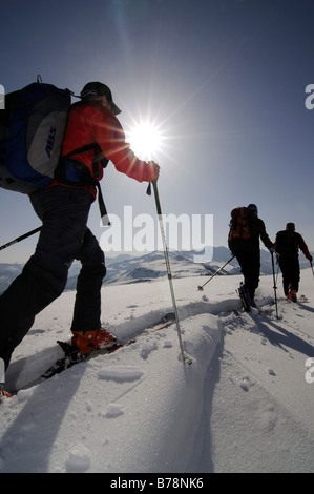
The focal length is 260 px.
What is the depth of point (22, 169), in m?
1.413
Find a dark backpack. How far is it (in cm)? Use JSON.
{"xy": [239, 225], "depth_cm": 377.5}
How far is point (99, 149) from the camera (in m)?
1.686
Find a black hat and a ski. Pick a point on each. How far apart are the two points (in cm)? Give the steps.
Black hat: pixel (99, 91), depth ~ 182.4 cm
Ski: pixel (95, 352), depth ~ 185.2 cm
Difference in the image plane ~ 183.5 cm
Depth difference = 185.2 - 182.4 = 2.8 cm
Total distance = sqrt(difference in the image plane**2 + depth difference**2) = sqrt(183.5**2 + 2.8**2) = 183.5 cm
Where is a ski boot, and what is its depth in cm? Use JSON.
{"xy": [92, 341], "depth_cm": 189.0}
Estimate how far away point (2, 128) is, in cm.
136.9
